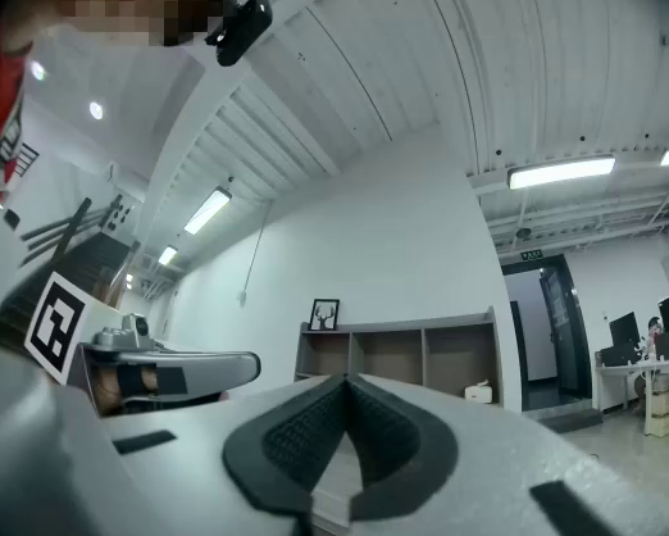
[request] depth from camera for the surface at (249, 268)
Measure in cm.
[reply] Maybe 196.1 cm.
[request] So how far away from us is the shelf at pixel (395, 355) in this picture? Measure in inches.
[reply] 31.1 in from the camera.
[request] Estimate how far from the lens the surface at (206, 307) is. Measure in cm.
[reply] I'd estimate 229.8 cm.
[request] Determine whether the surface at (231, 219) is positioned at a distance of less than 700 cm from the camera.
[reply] yes
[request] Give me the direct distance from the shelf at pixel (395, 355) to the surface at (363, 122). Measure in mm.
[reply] Just about 1814 mm.
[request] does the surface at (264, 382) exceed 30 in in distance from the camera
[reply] yes
